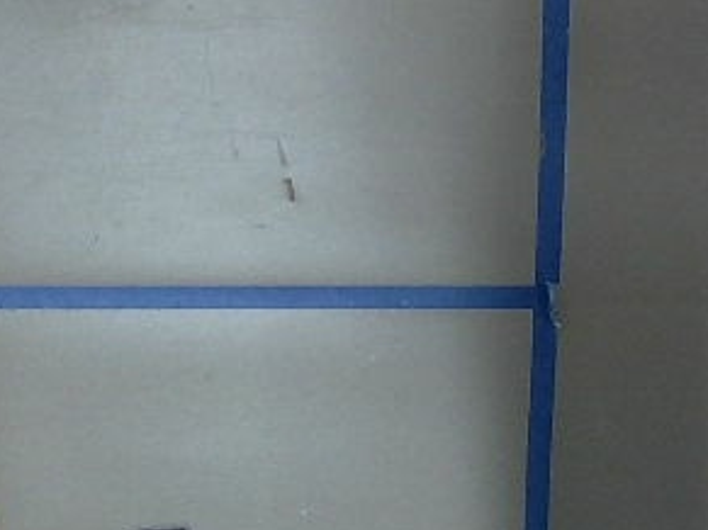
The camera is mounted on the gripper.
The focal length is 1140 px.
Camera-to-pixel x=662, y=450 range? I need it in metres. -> about 0.469 m
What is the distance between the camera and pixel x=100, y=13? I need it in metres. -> about 0.421 m
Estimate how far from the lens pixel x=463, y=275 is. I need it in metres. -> about 0.448 m
